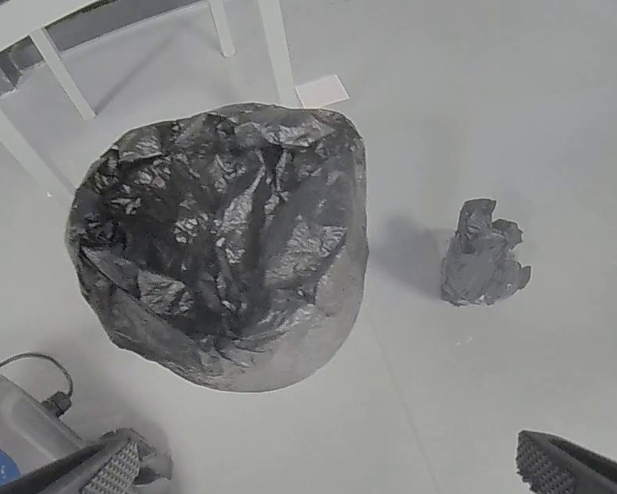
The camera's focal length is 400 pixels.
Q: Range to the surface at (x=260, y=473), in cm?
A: 43.6 cm, roughly.
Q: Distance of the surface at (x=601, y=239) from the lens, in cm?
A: Close to 52.1 cm.
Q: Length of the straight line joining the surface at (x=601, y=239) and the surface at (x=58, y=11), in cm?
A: roughly 74.5 cm
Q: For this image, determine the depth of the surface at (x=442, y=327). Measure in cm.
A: Estimated at 49.5 cm.
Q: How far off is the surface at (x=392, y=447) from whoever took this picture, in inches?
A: Estimated at 17.0 in.
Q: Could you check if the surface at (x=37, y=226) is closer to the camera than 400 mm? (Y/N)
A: N
